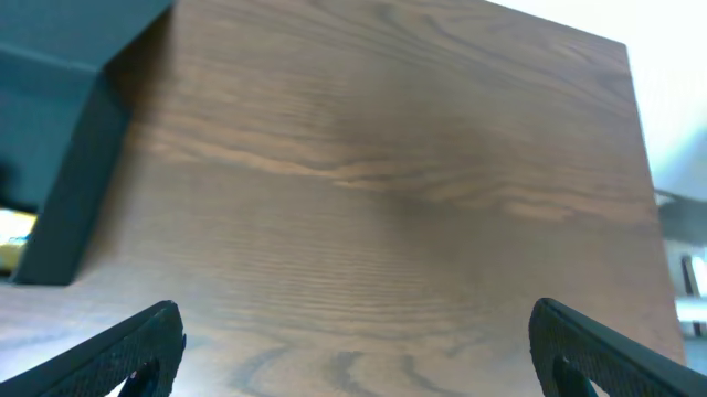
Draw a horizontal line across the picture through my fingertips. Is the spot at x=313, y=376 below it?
yes
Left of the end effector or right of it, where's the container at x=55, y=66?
left
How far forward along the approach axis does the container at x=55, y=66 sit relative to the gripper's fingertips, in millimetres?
250
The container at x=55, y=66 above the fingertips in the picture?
yes
